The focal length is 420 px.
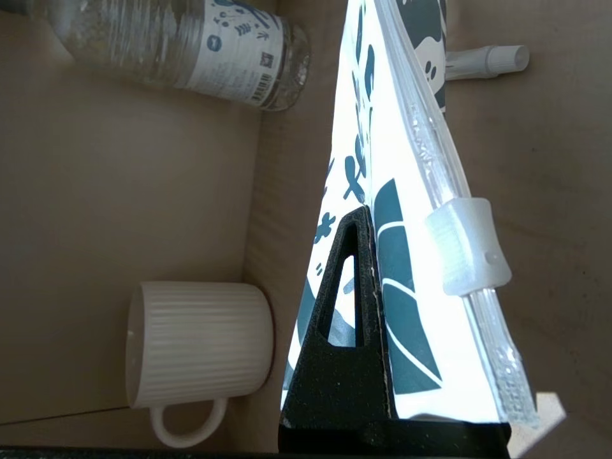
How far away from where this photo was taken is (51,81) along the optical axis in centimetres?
32.0

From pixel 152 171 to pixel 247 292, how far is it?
0.426 feet

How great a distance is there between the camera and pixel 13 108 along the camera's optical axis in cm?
31.3

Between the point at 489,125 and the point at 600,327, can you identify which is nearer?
the point at 600,327

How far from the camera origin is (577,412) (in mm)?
126

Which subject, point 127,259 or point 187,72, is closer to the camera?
point 187,72

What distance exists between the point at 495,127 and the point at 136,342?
311 mm

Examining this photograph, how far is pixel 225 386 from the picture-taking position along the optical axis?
0.308 m

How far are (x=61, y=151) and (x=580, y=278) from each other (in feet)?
1.142

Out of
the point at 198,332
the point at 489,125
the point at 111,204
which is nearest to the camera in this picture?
the point at 489,125

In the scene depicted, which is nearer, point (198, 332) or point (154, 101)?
point (198, 332)

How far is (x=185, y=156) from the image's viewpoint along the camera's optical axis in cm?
36.7

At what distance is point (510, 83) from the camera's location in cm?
15.8

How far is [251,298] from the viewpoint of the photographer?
0.330m

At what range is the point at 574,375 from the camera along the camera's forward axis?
0.420 feet

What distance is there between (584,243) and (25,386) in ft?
1.286

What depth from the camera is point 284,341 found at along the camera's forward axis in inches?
12.26

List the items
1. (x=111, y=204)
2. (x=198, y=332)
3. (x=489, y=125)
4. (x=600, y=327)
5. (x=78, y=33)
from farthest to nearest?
1. (x=111, y=204)
2. (x=198, y=332)
3. (x=78, y=33)
4. (x=489, y=125)
5. (x=600, y=327)

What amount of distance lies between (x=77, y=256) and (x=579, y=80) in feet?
1.150

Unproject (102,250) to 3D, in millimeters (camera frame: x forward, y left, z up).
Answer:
(349, 163, -17)

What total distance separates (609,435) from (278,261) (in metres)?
0.235

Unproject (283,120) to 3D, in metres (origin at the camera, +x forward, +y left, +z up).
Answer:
(0.342, 0.017, 0.088)

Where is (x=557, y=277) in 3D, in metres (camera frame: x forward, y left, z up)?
(0.136, -0.087, -0.017)
